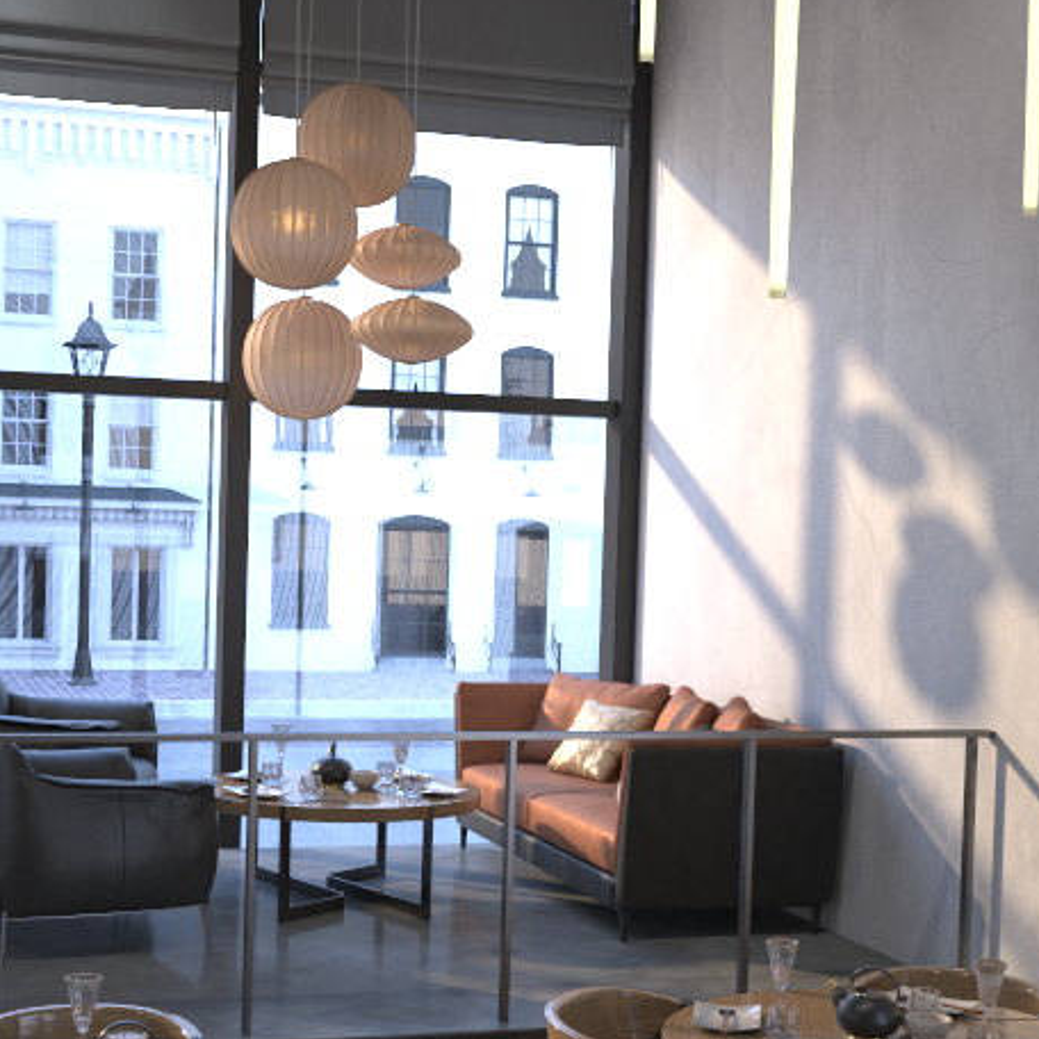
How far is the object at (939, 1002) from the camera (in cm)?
534.9
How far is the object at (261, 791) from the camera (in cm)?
745.2
